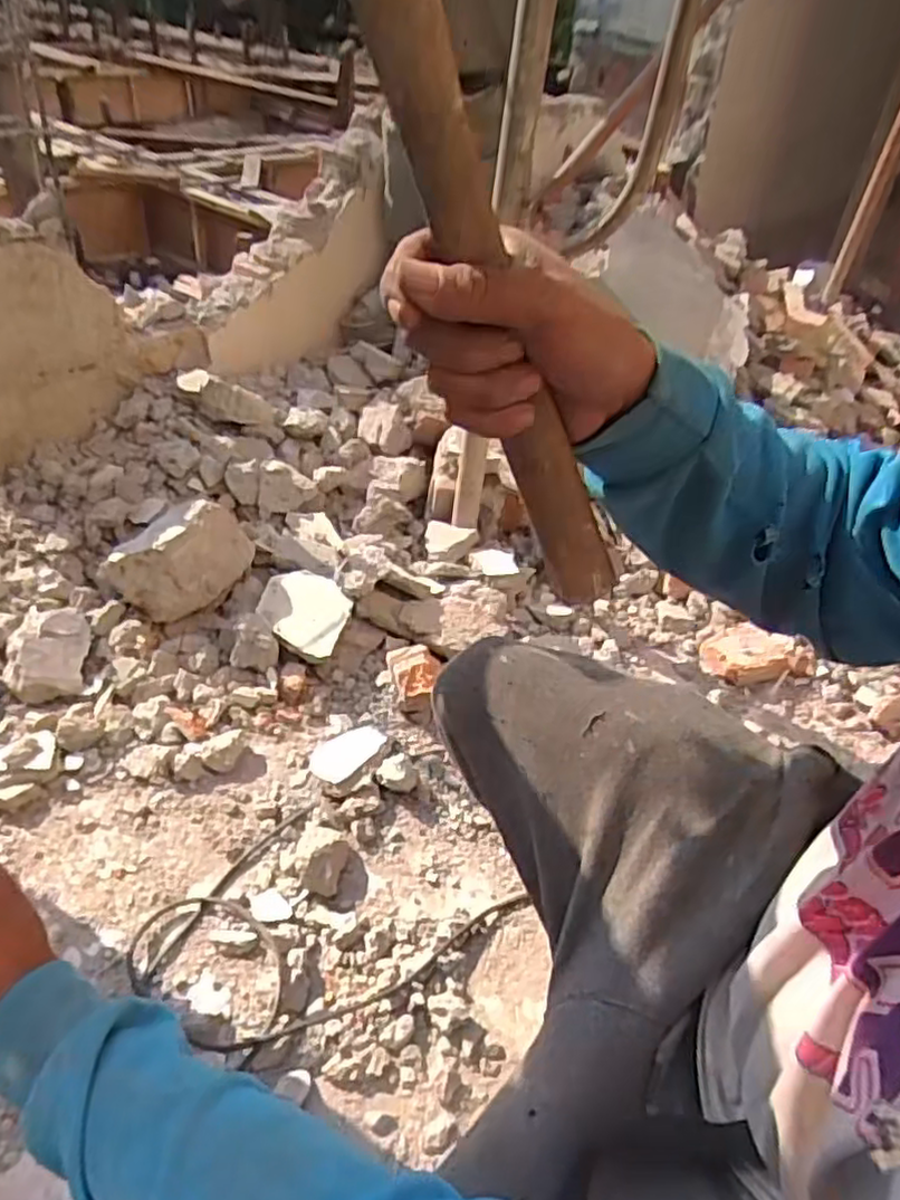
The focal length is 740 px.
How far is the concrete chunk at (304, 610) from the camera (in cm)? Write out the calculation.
Edges: (262, 592), (342, 632)
Real span ≈ 13.0 cm
Span in pixels = √((342 − 262)² + (632 − 592)²) = 89 px
Depth = focal length × real span / span in pixels = 740 × 13.0 / 89 = 108.1 cm
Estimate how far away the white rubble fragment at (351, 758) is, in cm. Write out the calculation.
Edges: (312, 775), (384, 733)
Real span ≈ 10.7 cm
Span in pixels = √((384 − 312)² + (775 − 733)²) = 83 px
Depth = focal length × real span / span in pixels = 740 × 10.7 / 83 = 95.4 cm
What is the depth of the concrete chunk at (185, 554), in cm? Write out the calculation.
Edges: (124, 602), (237, 518)
Real span ≈ 20.2 cm
Span in pixels = √((237 − 124)² + (602 − 518)²) = 141 px
Depth = focal length × real span / span in pixels = 740 × 20.2 / 141 = 106.0 cm
